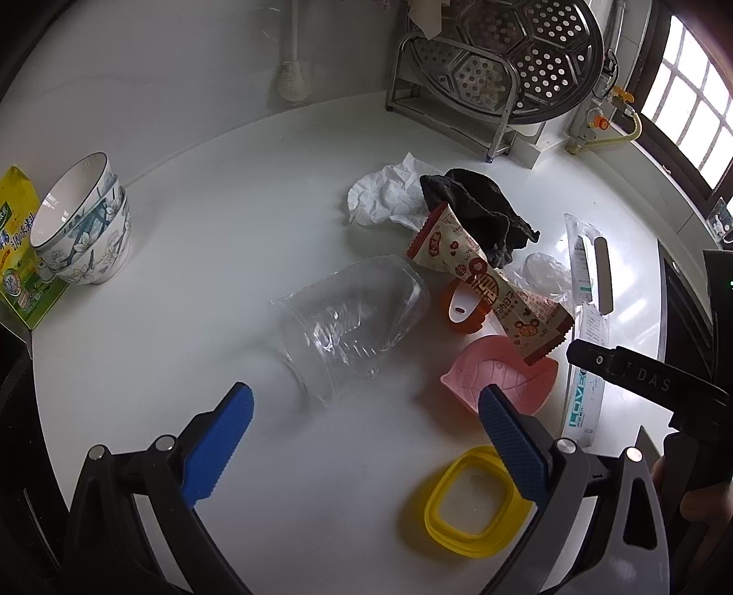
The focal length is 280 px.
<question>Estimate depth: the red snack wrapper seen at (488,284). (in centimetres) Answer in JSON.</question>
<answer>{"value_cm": 15.6}</answer>
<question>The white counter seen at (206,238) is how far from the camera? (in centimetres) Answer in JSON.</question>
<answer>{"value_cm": 23.2}</answer>
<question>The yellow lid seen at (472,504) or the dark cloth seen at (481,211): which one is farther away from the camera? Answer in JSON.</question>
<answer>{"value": "dark cloth"}</answer>
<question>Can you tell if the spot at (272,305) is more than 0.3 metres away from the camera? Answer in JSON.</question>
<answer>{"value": false}</answer>
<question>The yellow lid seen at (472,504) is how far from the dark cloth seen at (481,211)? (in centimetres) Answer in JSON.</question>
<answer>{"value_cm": 20.4}</answer>
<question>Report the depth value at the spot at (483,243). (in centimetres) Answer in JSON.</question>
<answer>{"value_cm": 18.3}</answer>
